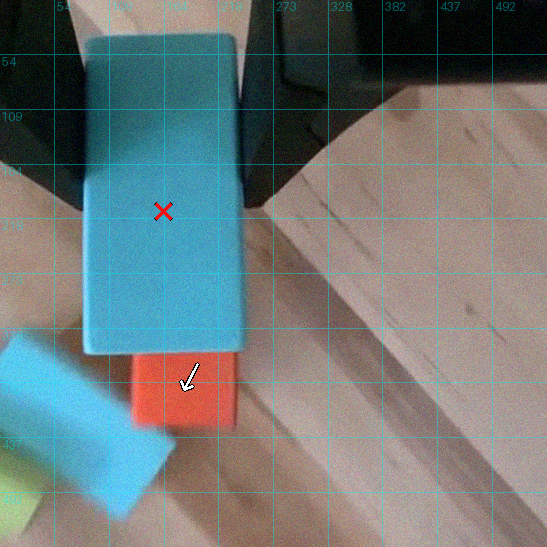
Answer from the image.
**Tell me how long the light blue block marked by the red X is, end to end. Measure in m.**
roughly 0.059 metres

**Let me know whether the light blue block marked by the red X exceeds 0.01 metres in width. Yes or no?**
yes

